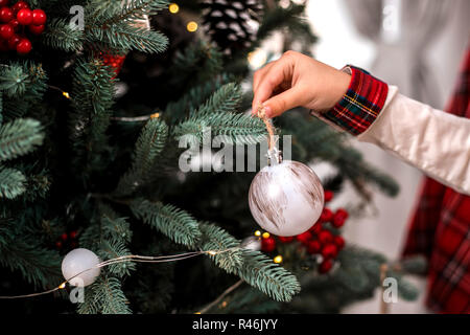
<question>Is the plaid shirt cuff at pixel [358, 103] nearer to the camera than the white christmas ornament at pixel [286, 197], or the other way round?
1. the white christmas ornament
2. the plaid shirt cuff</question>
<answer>1</answer>
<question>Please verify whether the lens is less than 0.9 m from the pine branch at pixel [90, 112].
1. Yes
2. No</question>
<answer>1</answer>
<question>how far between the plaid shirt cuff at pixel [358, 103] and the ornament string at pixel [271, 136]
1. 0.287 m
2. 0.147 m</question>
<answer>2</answer>
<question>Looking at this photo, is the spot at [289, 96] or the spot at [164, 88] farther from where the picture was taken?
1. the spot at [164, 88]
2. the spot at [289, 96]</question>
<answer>1</answer>
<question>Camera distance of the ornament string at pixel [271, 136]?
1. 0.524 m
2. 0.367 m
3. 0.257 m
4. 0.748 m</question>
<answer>1</answer>
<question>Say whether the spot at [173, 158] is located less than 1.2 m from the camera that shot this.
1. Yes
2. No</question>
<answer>1</answer>
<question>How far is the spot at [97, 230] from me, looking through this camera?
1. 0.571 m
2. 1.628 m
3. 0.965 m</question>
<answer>1</answer>
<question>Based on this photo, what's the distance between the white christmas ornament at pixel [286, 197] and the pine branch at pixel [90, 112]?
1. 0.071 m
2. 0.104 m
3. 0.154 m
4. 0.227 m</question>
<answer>4</answer>
